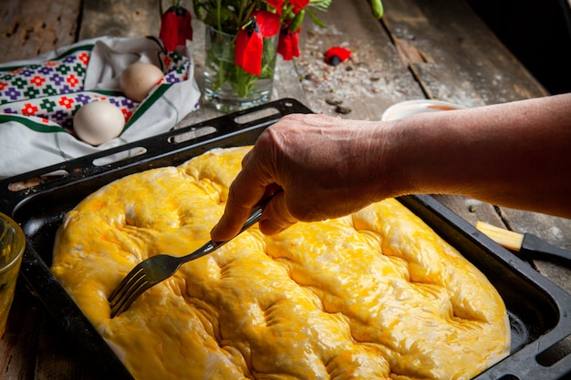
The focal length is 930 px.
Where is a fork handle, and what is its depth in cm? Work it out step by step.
Position in the image: (245, 226)
Endpoints: (181, 261), (281, 190)
Apparent span = √((281 - 181)² + (261 - 190)²) = 123 px
True span ≈ 9.3 cm
Distance = focal length × true span / apparent span = 930 × 9.3 / 123 = 70.3 cm
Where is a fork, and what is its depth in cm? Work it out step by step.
Position in the image: (167, 266)
Endpoints: (109, 301), (276, 191)
Apparent span = √((276 - 109)² + (301 - 191)²) = 200 px
True span ≈ 15.3 cm
Distance = focal length × true span / apparent span = 930 × 15.3 / 200 = 71.1 cm
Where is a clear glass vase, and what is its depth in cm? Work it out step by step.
Position in the image: (233, 76)
Endpoints: (206, 25), (258, 104)
Apparent span = √((258 - 206)² + (104 - 25)²) = 95 px
True span ≈ 10.3 cm
Distance = focal length × true span / apparent span = 930 × 10.3 / 95 = 100.8 cm
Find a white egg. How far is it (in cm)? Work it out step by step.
Position in the image: (98, 122)
Endpoints: (73, 126), (124, 118)
Apparent span = √((124 - 73)² + (126 - 118)²) = 52 px
True span ≈ 5.2 cm
Distance = focal length × true span / apparent span = 930 × 5.2 / 52 = 93.0 cm
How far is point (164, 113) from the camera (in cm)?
99.2
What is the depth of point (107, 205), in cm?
79.8
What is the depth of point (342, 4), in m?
1.365
